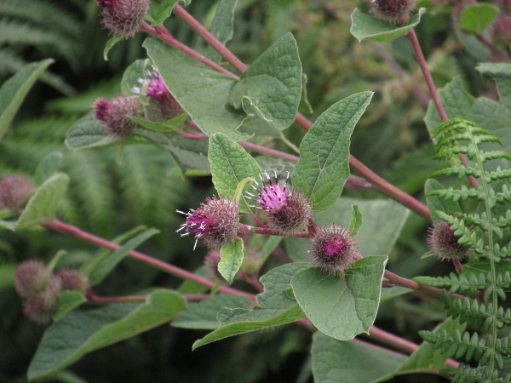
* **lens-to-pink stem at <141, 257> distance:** 500 mm.
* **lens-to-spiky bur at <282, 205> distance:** 372 mm.
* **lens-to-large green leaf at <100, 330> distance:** 469 mm.
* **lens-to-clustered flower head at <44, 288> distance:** 519 mm.
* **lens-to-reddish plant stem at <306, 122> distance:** 435 mm.
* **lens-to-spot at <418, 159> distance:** 643 mm.
